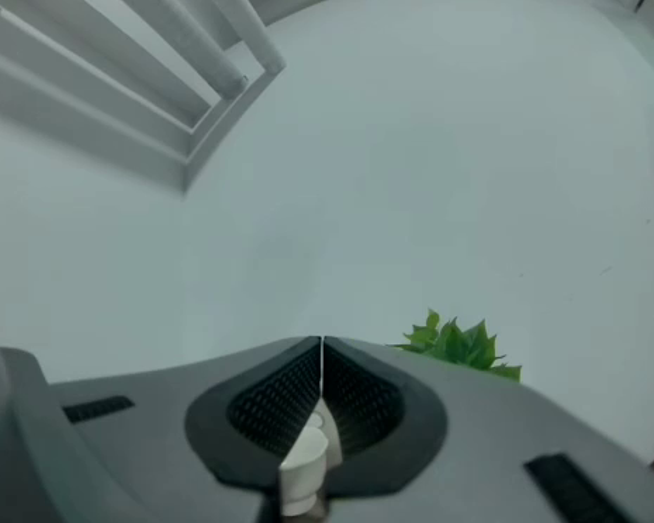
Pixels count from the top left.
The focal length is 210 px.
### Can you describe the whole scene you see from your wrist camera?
My gripper, with dark textured finger pads and a grey body, fills the bottom of the view in front of a plain, pale surface. Some green leaves show just beyond it on the right, and a small white object is visible at the fingers. In the upper left there is a pale structure with slats or bars.

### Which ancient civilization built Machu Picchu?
The Inca

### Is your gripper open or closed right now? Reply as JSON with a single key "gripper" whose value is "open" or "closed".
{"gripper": "closed"}

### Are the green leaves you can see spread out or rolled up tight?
Spread out

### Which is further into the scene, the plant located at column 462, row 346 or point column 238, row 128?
point column 238, row 128

